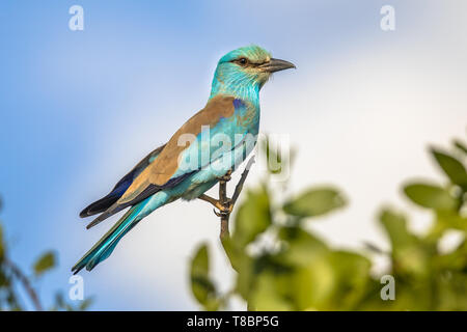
width of the european roller, in centimeters?

8.7

How long is the european roller, as best you can tell, in centimeters?

29.5

Depth estimate for the european roller, please. Answer in centimeters.

94.0

